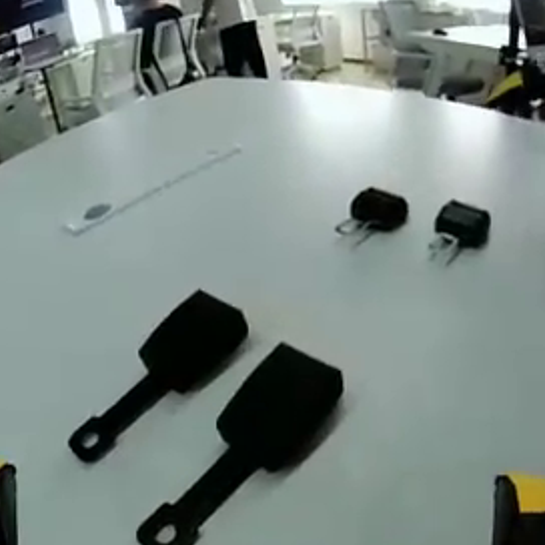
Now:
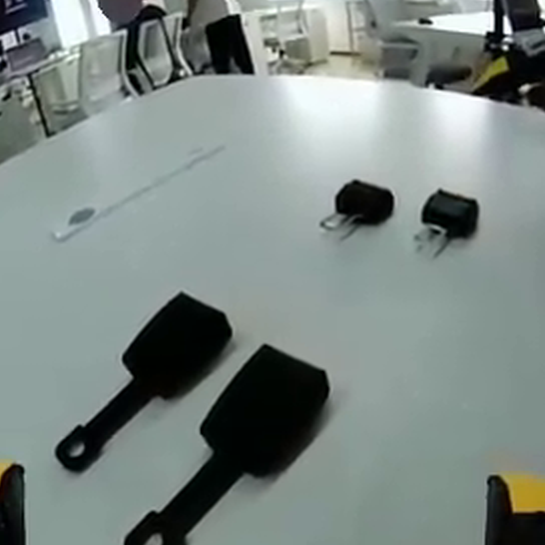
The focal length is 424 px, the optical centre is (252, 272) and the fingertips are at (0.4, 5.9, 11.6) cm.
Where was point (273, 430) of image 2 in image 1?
[287, 427]
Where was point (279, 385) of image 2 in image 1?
[295, 383]
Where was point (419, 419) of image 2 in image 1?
[429, 422]
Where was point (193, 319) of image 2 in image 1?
[210, 316]
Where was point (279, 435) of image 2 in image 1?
[293, 432]
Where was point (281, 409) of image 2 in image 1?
[296, 407]
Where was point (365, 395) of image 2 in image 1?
[377, 396]
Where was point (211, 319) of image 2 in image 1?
[228, 316]
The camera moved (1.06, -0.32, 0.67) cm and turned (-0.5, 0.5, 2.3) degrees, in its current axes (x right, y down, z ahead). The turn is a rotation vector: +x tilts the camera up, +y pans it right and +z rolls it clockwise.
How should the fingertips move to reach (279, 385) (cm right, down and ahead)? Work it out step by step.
Same point in image 1: (295, 383)
Lens distortion: small
Without the rotation = (295, 383) rotated by (0.5, -0.5, -2.3) degrees = (296, 377)
Shift in x = 296 - 279 = 17 px
Pixels from centre = 296 - 252 = 44 px
Depth = (focal length · move right - pixels from centre · move ahead) / shift = (424 · 1.06 - 44 · 0.67) / 17 = (449.44 - 29.48) / 17 = 419.96 / 17 = 24.7 cm
Right of the camera ≈ 1.6 cm
Down from the camera ≈ 6.8 cm
Offset = (right, down, depth) - fingertips = (1.6, 6.8, 24.7) - (0.4, 5.9, 11.6) = (1.2, 0.9, 13.1) cm
Between the fingers? no
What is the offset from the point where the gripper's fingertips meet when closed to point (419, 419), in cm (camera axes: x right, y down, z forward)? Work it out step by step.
Same point in image 1: (429, 422)
Lens distortion: too large to triangulate
Depth by eye ≈ 23.8 cm
Right of the camera ≈ 10.4 cm
Down from the camera ≈ 9.2 cm
Offset = (right, down, depth) - fingertips = (10.4, 9.2, 23.8) - (0.4, 5.9, 11.6) = (10.0, 3.3, 12.2) cm
Between the fingers? no
